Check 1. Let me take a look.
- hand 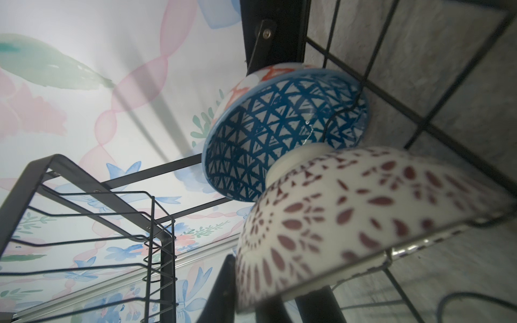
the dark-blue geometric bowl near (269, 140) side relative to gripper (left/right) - Right.
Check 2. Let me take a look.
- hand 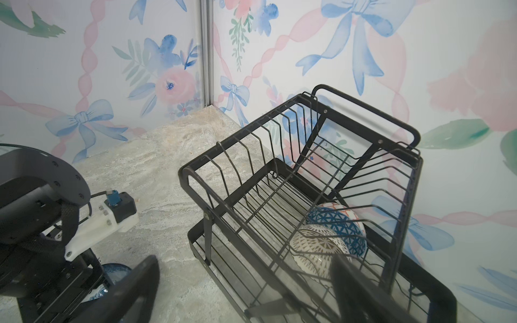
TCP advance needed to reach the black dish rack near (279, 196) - 32 centimeters.
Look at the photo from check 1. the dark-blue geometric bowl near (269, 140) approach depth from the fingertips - 11 centimeters.
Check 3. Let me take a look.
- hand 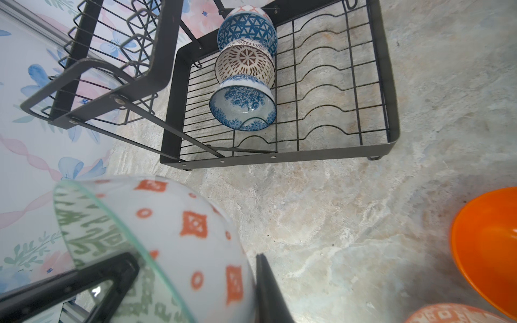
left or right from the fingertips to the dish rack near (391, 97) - Right.
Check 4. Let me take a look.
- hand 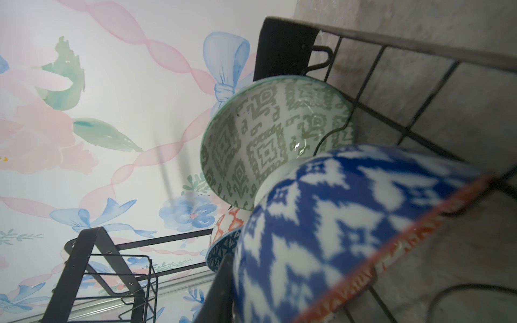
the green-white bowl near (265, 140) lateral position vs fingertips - Right by 2 centimeters.
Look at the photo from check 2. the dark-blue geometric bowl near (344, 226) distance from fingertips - 30 centimeters.
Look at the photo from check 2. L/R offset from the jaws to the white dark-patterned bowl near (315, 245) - Right by 15 centimeters.
